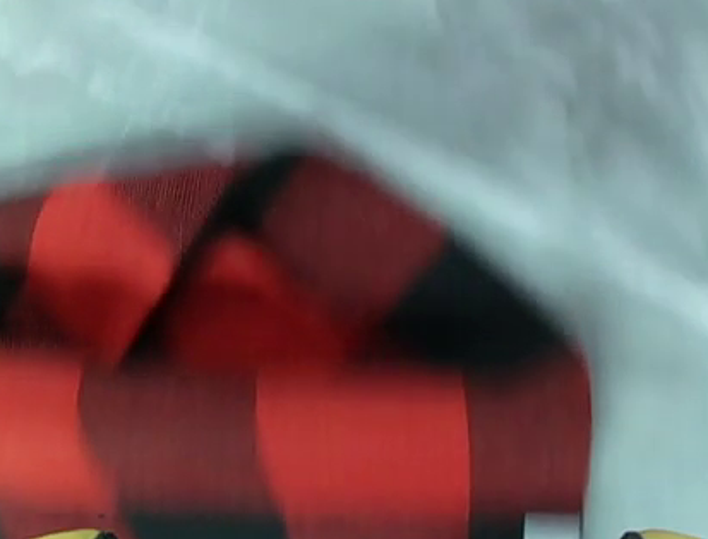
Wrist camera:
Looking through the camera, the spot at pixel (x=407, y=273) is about 14.6 cm away.
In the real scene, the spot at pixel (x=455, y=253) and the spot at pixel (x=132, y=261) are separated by 7.0 cm, point to point.
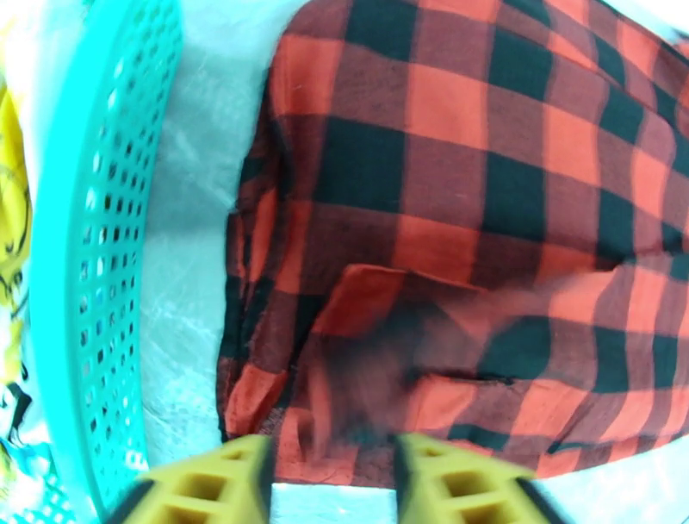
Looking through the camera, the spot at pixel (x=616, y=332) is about 17.2 cm away.
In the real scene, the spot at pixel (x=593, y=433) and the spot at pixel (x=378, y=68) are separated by 25.9 cm, point to point.
